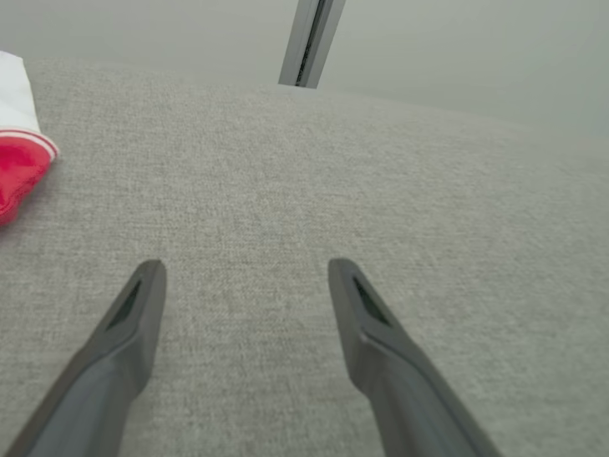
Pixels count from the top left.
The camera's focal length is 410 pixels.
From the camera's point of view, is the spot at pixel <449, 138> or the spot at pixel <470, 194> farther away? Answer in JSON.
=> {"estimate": "spot at pixel <449, 138>"}
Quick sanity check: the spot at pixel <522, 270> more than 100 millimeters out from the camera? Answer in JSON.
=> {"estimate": true}
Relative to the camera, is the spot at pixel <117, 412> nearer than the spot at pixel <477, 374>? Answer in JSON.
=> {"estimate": true}
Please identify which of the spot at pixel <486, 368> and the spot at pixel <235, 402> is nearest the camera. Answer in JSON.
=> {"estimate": "spot at pixel <235, 402>"}
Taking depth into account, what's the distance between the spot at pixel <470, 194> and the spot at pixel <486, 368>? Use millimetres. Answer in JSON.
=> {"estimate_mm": 100}
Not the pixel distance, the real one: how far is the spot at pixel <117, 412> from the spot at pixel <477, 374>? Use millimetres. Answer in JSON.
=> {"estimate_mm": 98}
